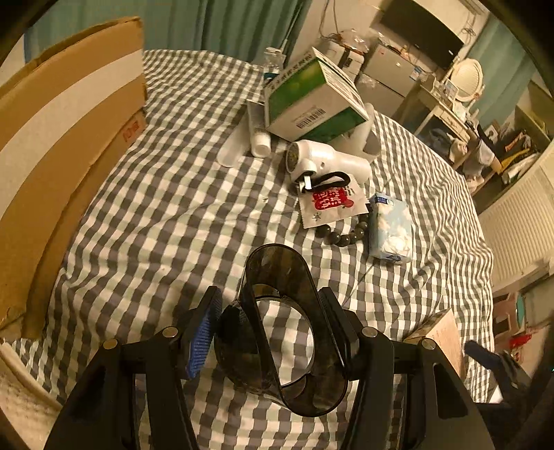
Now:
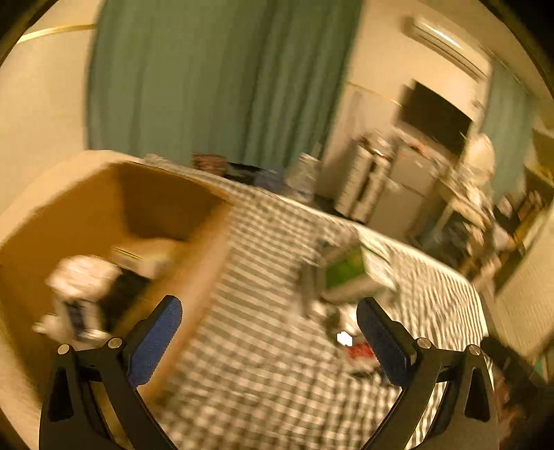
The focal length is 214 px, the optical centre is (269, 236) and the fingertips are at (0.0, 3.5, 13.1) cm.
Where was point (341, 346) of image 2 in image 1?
[301, 193]
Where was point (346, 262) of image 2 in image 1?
[296, 78]
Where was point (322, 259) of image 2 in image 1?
[266, 90]
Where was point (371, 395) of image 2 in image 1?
[354, 273]
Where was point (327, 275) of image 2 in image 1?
[272, 102]
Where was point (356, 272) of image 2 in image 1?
[311, 86]
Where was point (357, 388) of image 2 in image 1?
[332, 259]
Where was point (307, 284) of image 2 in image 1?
[250, 121]
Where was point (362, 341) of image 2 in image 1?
[329, 182]
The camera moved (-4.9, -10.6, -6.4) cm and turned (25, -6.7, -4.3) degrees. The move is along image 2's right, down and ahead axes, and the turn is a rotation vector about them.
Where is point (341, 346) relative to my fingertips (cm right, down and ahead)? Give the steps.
Same point in image 1: (301, 193)
Lens distortion: too large to triangulate
Depth: about 26.5 cm
Right of the camera: about 10.4 cm
Down from the camera: about 15.7 cm
From the fingertips = (right, down, depth) - fingertips = (10.4, 15.7, 26.5) - (0.0, 3.5, 13.1) = (10.4, 12.2, 13.4) cm
If I closed now, would that point be between the fingertips? no
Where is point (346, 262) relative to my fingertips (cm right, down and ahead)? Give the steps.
Same point in image 1: (296, 78)
Lens distortion: too large to triangulate
Depth: about 28.4 cm
Right of the camera: about 10.8 cm
Down from the camera: about 3.6 cm
From the fingertips = (right, down, depth) - fingertips = (10.8, 3.6, 28.4) - (0.0, 3.5, 13.1) = (10.8, 0.1, 15.3) cm
If I closed now, would that point be between the fingertips? no
